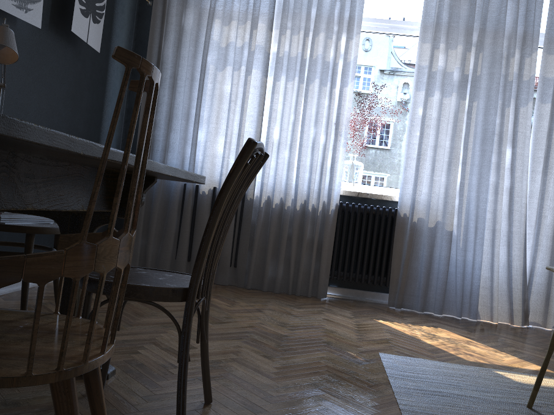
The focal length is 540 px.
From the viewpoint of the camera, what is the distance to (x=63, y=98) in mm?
3409

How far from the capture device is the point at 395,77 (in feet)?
14.5

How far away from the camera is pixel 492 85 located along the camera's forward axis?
3.92 m

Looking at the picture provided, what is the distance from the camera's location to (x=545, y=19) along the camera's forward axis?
170 inches

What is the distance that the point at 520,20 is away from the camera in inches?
157

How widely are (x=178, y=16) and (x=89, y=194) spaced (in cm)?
293

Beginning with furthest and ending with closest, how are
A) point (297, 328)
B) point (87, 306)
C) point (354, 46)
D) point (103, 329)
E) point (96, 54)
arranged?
1. point (354, 46)
2. point (96, 54)
3. point (297, 328)
4. point (87, 306)
5. point (103, 329)

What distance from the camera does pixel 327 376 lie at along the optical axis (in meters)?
2.13

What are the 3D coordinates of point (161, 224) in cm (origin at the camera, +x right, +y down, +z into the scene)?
(-90, 13, 422)

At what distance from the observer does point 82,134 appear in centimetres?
372

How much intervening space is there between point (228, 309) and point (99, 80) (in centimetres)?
191

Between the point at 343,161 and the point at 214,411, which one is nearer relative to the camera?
the point at 214,411

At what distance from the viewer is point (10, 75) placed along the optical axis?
2.84 m

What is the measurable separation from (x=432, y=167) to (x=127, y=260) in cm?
341

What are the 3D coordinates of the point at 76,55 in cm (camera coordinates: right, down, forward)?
(-129, -98, 351)

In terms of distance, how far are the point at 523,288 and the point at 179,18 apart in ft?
10.7

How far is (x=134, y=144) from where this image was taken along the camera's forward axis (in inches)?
173

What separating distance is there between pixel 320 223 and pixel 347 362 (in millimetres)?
1789

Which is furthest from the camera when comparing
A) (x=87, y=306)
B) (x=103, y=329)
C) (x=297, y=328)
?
(x=297, y=328)

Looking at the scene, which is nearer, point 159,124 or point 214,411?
point 214,411

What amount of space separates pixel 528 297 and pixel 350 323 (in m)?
1.50

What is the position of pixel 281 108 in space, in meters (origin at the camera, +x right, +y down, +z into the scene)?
(0.03, -0.75, 4.11)
